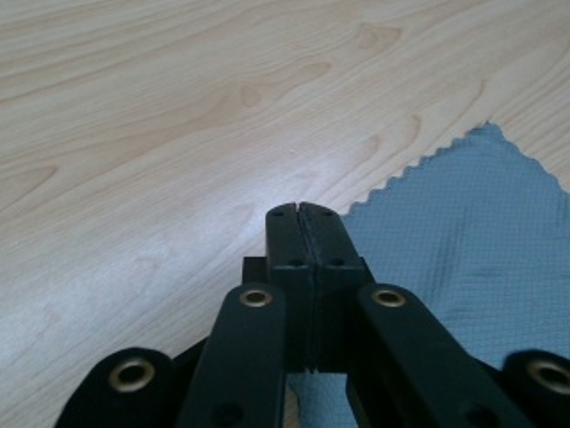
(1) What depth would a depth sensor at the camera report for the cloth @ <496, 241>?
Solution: 20.0 cm
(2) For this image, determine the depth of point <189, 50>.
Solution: 22.1 cm
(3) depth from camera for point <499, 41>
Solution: 28.1 cm
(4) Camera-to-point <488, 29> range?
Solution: 28.6 cm
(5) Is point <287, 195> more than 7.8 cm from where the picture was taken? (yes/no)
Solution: yes
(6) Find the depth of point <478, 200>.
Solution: 21.0 cm
